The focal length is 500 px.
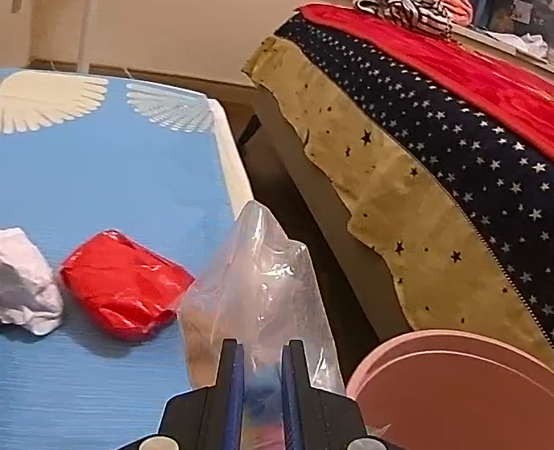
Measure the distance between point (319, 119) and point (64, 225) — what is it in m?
0.610

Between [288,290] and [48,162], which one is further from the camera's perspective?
[48,162]

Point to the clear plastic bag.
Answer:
(257,278)

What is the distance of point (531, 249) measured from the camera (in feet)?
1.344

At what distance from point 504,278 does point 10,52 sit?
4.406ft

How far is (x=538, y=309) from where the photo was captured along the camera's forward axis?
393 mm

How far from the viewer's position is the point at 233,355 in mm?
109

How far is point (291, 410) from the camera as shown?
93 mm

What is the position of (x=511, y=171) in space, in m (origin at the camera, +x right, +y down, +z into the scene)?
(0.228, -0.053, 0.444)

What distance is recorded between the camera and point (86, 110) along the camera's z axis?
0.512 metres

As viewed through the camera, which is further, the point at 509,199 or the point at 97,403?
the point at 509,199

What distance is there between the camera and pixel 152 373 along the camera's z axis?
0.790 ft

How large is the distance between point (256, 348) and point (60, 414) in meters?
0.133

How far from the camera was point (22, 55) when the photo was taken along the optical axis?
1.337 meters

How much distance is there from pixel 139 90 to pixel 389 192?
0.336 meters

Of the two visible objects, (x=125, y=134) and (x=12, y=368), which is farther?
(x=125, y=134)

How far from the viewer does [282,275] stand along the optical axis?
14.0 centimetres

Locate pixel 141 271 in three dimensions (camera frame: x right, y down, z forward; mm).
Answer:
(-77, 26, 273)
